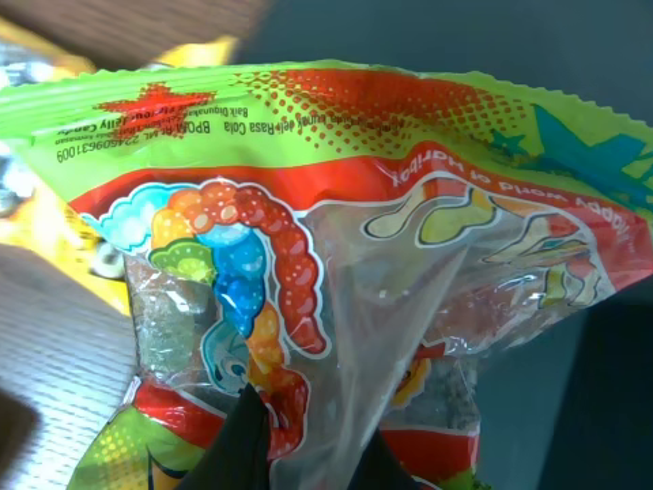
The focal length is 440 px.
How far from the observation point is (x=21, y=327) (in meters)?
0.190

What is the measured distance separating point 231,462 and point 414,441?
4.1 centimetres

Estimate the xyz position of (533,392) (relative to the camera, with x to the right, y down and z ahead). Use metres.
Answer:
(0.104, 0.074, 0.228)

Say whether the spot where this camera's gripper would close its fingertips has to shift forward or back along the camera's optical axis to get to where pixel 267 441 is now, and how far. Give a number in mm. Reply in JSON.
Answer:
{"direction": "back", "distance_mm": 24}

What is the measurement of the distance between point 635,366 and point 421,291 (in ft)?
0.555

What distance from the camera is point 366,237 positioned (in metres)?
0.084

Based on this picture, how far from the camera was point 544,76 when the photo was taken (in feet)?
0.797

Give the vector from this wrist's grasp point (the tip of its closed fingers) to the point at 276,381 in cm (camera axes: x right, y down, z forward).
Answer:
(-0.2, -0.8, -1.3)

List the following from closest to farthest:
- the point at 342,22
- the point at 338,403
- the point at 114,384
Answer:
the point at 338,403 < the point at 114,384 < the point at 342,22

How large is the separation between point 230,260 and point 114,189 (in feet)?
0.090

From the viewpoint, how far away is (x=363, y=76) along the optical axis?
0.290ft

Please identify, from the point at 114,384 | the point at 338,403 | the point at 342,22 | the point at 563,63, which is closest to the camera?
the point at 338,403

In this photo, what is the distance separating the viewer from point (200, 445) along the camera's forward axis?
87 mm

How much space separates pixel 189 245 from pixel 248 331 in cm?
2.1

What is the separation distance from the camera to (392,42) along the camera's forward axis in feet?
0.752

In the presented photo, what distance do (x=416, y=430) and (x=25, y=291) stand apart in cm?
18.8

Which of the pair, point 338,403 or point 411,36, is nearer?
point 338,403

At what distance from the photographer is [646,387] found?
19.1cm

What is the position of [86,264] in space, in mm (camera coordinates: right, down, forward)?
(-91, 7, 161)

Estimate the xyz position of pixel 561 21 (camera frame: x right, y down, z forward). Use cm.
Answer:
(12.7, -12.1, 24.6)

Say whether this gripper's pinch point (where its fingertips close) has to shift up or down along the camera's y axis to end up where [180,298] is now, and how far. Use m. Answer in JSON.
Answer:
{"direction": "up", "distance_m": 0.022}

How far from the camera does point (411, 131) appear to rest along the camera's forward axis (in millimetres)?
88

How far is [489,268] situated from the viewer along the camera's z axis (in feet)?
0.297

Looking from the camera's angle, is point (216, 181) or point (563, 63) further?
point (563, 63)

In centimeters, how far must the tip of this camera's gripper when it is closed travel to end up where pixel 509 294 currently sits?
5.2
